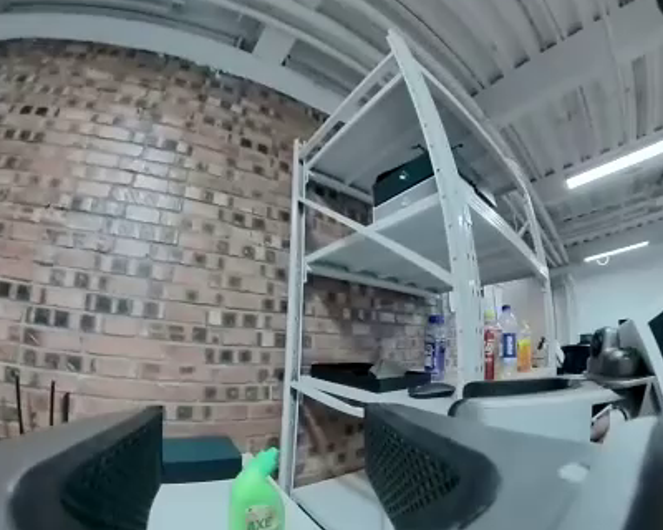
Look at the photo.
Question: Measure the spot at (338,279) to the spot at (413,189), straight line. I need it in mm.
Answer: approx. 536 mm

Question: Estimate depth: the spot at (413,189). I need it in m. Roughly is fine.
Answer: approx. 0.62 m

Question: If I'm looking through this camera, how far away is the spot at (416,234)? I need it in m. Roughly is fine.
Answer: approx. 0.68 m

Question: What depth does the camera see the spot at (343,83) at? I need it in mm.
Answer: approx. 1525 mm

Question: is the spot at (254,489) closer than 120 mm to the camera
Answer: nope

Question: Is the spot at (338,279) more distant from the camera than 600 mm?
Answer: yep

